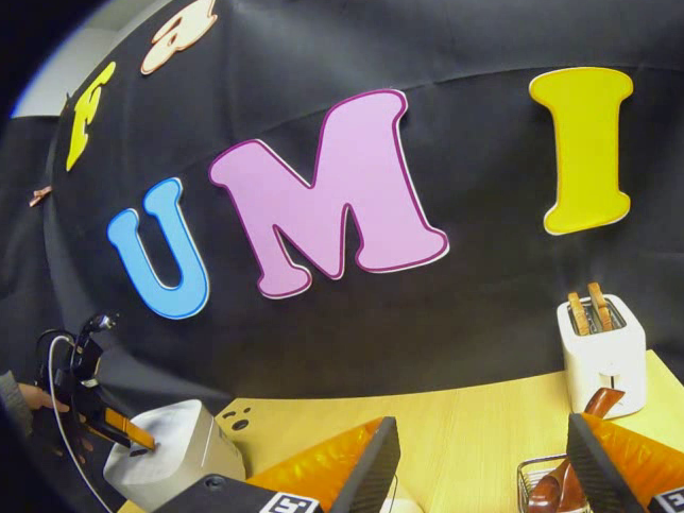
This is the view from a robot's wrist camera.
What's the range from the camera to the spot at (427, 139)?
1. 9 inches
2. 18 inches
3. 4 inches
2
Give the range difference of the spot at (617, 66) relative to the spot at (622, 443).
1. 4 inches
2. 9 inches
2
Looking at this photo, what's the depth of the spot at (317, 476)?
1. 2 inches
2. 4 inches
2
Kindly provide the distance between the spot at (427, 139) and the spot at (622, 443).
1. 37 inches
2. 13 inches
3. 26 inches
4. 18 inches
4
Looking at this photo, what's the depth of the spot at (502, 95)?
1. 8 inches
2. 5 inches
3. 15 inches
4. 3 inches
3
